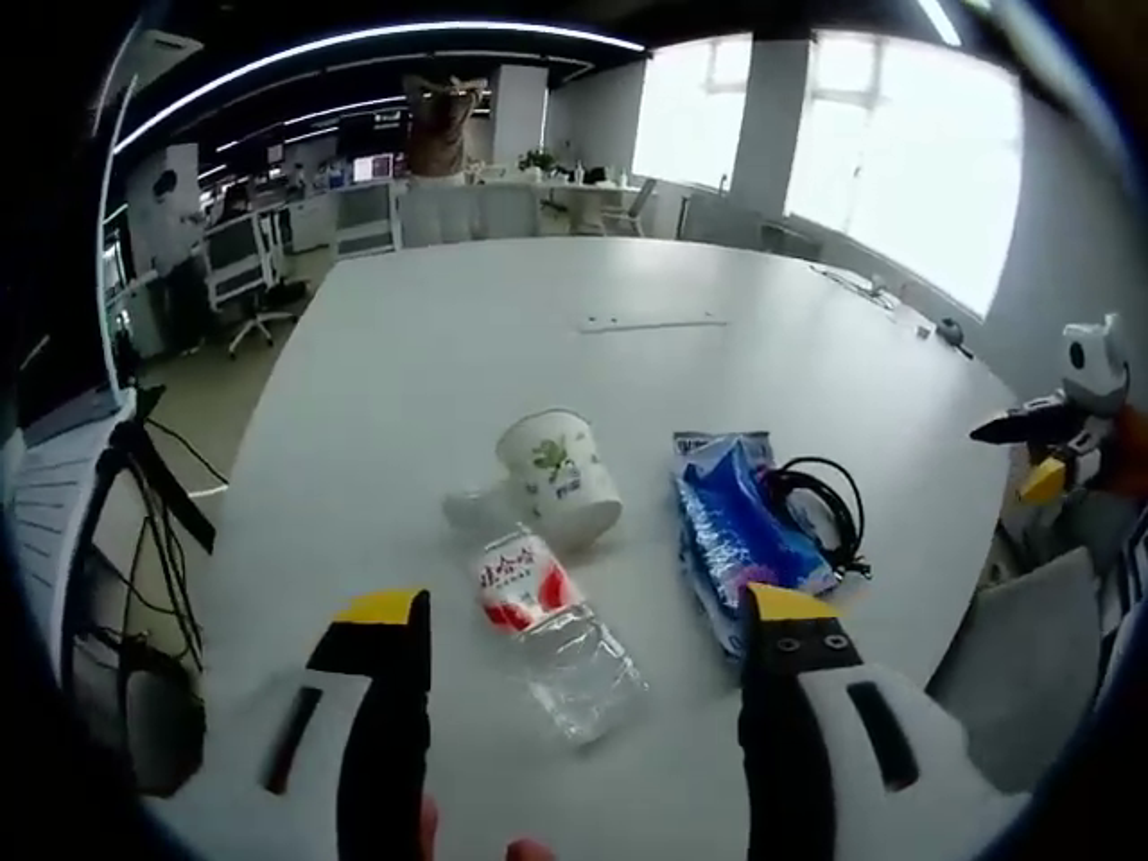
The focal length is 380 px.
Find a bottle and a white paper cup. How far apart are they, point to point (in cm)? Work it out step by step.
Bottle: at (580, 673), depth ~ 19.0 cm
White paper cup: at (547, 452), depth ~ 25.3 cm
Difference in the image plane ~ 13.0 cm
Depth difference = 25.3 - 19.0 = 6.3 cm
Total distance = sqrt(difference in the image plane**2 + depth difference**2) = sqrt(13.0**2 + 6.3**2) = 14.4 cm
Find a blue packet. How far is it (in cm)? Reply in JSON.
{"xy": [736, 546], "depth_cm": 23.7}
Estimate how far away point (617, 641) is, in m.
0.21
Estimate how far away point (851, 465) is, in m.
0.36
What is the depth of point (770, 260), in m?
1.19
